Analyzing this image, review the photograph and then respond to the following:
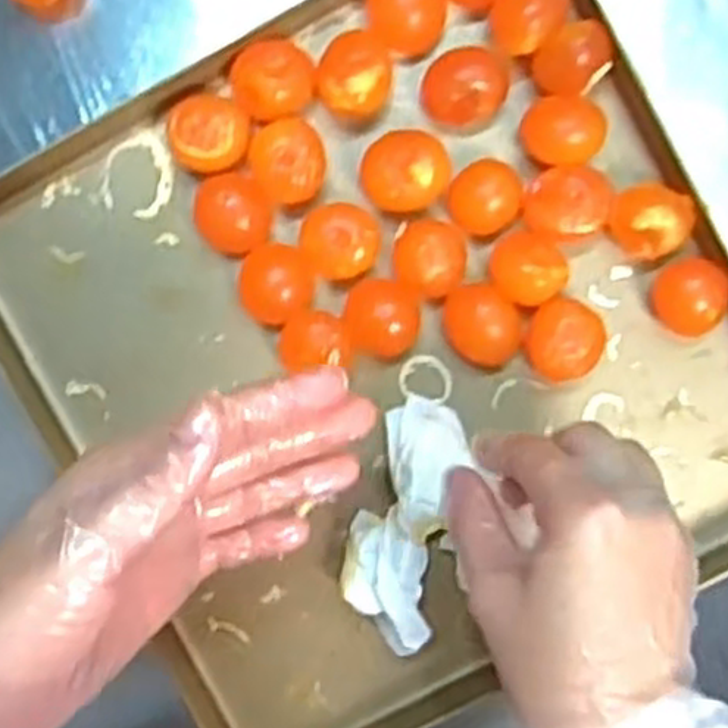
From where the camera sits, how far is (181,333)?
0.456 m

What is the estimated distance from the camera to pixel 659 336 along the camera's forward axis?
0.446 meters

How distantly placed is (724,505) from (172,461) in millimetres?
266

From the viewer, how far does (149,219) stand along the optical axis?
451mm

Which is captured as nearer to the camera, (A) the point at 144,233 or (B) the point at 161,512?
(B) the point at 161,512

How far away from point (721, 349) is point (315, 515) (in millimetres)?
185

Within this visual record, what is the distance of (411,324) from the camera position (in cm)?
43.9

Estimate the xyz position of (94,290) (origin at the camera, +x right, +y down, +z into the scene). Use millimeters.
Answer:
(-116, -31, 456)

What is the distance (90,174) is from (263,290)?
91 mm

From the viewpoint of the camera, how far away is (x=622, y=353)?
17.64 inches

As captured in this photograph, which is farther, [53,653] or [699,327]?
[699,327]

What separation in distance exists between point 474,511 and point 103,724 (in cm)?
31.7

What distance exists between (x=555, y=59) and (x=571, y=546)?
20.1 cm

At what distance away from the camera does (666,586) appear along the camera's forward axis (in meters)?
0.334

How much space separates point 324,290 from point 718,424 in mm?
176

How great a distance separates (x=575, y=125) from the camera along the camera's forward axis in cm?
42.4

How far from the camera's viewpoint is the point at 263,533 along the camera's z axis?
0.359 m

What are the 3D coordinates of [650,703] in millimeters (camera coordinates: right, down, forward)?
(88, 104, 320)

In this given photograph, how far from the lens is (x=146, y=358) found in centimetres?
45.6

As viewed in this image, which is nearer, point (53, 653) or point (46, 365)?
point (53, 653)

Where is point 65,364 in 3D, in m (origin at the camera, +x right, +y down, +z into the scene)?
(-0.129, 0.001, 0.455)
